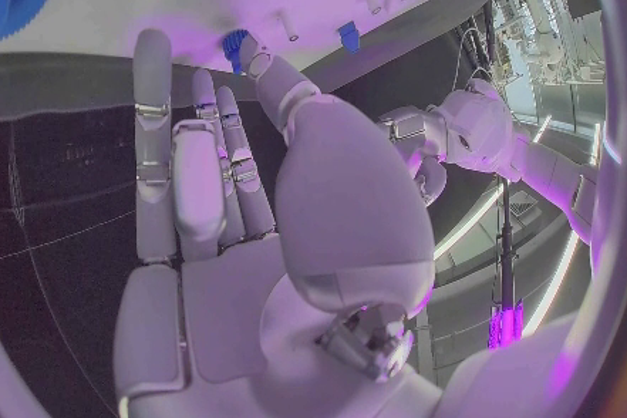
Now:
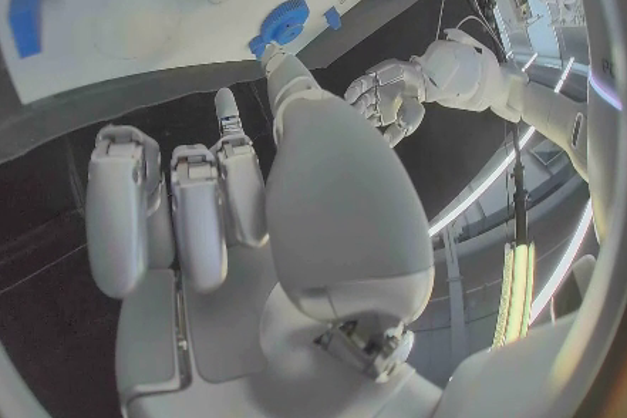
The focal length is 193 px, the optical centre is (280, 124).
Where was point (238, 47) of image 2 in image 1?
[207, 41]
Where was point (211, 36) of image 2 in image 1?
out of view
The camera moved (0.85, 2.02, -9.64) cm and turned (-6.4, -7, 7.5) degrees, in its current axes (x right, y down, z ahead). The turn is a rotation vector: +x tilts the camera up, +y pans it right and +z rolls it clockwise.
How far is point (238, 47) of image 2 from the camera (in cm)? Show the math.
Match in image 1: (207, 41)
Lens distortion: too large to triangulate
Estimated depth ≈ 21.9 cm
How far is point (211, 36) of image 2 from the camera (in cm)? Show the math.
Match in image 1: out of view, so can't triangulate
Estimated depth ≈ 17.0 cm
